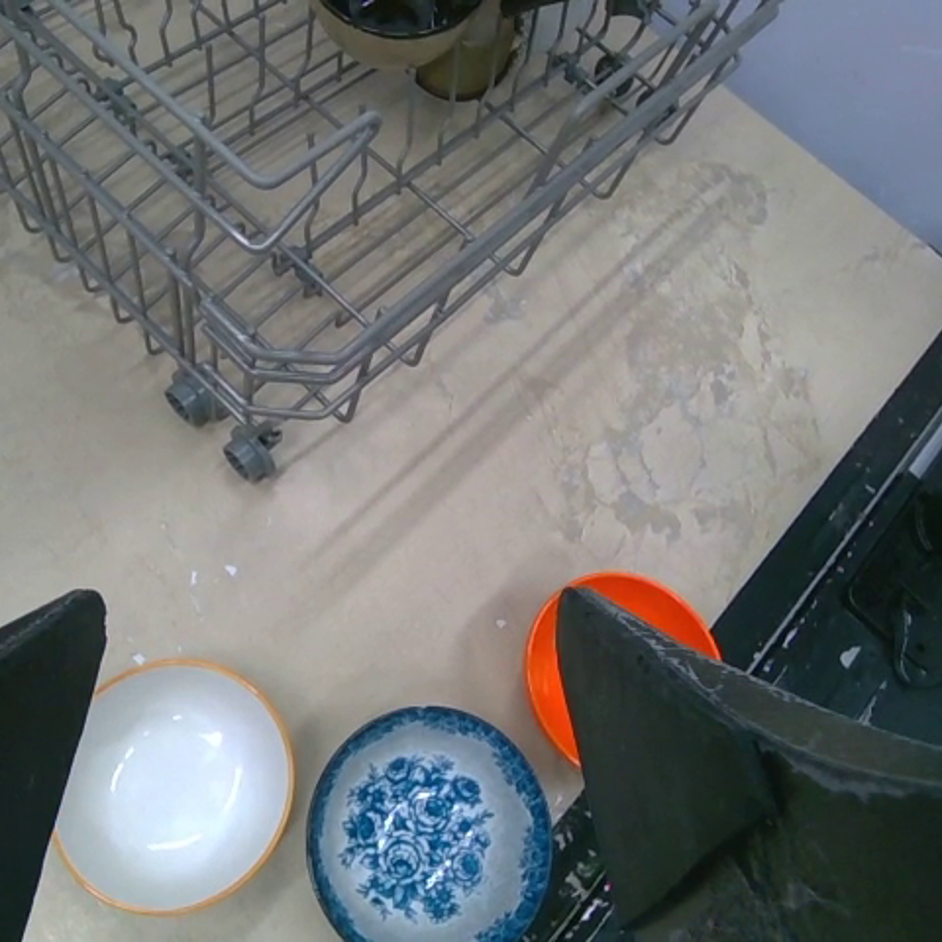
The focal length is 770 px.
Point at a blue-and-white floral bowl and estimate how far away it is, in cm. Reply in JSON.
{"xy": [428, 825], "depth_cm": 40.4}
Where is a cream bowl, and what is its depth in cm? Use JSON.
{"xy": [169, 785], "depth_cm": 38.5}
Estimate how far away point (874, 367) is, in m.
0.59
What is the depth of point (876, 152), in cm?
66.8
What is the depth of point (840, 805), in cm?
6.1
